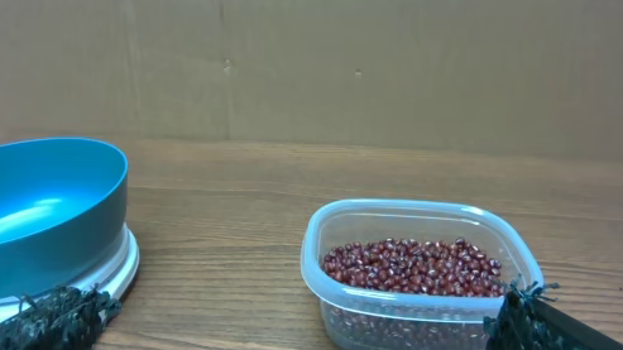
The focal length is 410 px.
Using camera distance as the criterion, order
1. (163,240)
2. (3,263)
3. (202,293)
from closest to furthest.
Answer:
(3,263), (202,293), (163,240)

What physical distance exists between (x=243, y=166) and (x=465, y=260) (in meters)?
0.329

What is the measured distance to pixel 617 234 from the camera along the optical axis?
1.421ft

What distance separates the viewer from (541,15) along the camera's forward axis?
20.69 inches

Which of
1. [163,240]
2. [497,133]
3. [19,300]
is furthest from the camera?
[497,133]

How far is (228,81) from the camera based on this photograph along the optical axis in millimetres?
604

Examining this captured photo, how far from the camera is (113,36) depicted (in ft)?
1.926

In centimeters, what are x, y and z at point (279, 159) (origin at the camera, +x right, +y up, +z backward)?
(-4.5, 2.2, -58.3)

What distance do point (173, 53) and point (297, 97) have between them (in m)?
0.193

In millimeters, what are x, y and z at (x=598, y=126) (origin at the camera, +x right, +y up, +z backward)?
(406, 68, -585)

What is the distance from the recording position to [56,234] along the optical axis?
0.264m

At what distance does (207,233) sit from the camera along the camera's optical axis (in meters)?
0.427

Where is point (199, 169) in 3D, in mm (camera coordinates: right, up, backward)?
(-153, 7, -553)

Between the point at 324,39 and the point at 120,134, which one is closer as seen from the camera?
the point at 324,39

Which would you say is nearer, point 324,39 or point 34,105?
point 324,39

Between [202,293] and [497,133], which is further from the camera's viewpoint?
[497,133]

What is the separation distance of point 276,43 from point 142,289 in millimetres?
373

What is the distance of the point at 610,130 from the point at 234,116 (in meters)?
0.546

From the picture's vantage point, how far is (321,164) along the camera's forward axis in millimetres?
568

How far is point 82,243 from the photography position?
0.940 ft

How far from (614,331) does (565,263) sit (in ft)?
0.265

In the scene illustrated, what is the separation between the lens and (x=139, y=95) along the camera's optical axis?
24.64 inches

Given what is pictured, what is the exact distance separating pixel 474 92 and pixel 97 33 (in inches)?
21.77
